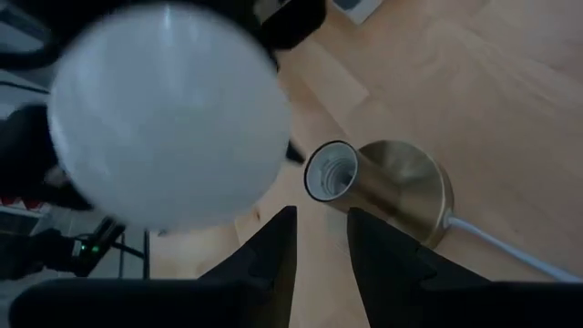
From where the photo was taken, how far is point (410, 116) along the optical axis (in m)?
0.250

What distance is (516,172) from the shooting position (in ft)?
0.603

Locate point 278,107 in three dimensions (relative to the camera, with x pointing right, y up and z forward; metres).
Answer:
(-0.004, 0.015, 0.077)

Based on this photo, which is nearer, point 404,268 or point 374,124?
point 404,268

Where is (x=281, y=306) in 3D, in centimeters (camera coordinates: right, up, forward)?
(-0.3, -3.2, 6.8)

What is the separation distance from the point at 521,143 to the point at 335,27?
0.832 feet

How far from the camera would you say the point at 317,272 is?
256mm

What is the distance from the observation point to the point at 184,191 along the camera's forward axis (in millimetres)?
75

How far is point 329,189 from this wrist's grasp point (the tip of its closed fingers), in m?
0.079

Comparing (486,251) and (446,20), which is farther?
(446,20)

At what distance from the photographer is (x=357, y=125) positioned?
286 millimetres

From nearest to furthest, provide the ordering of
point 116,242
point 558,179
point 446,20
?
1. point 558,179
2. point 446,20
3. point 116,242

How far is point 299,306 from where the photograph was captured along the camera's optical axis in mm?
257

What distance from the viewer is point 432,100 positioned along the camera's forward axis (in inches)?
9.47

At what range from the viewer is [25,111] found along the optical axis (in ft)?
0.443

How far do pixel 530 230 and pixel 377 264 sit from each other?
0.485 feet

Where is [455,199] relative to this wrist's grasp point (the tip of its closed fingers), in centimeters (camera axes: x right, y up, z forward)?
(10.2, -0.4, 9.3)

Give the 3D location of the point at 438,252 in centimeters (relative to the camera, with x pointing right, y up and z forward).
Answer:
(9.8, -5.9, 19.8)

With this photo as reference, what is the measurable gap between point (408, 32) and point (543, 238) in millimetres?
209

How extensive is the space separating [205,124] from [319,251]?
0.708ft

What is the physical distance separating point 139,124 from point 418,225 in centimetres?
19.5

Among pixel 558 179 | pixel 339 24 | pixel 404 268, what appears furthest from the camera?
pixel 339 24

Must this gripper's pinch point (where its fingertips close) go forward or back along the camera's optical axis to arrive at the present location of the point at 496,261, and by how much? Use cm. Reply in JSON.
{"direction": "forward", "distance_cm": 6.6}

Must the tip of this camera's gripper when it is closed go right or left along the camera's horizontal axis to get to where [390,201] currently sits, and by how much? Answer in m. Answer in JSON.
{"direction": "right", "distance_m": 0.059}

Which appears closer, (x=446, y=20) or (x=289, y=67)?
(x=446, y=20)

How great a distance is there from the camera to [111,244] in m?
0.644

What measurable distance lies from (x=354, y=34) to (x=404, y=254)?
320 millimetres
